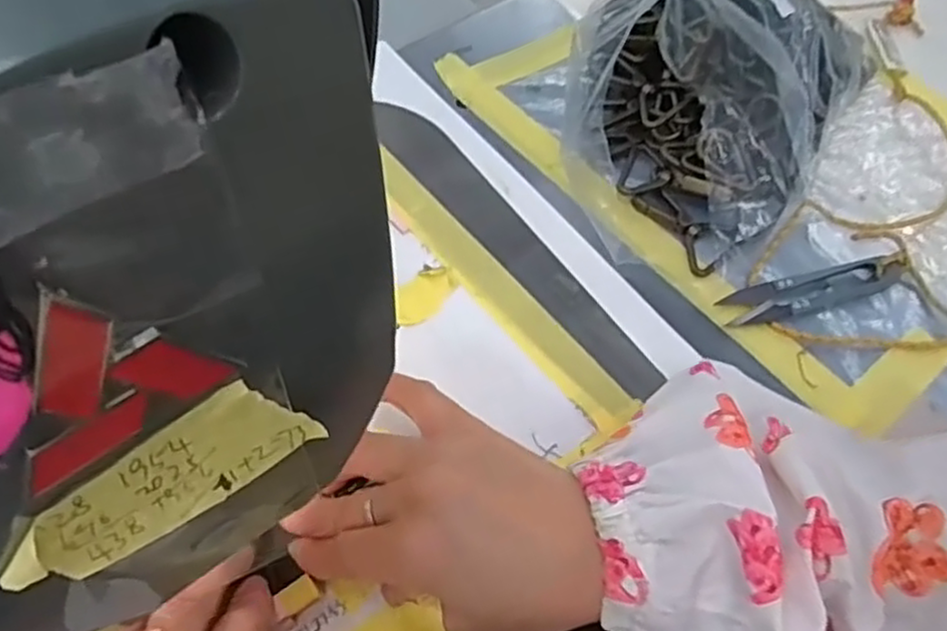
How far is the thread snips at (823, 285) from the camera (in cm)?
37.9
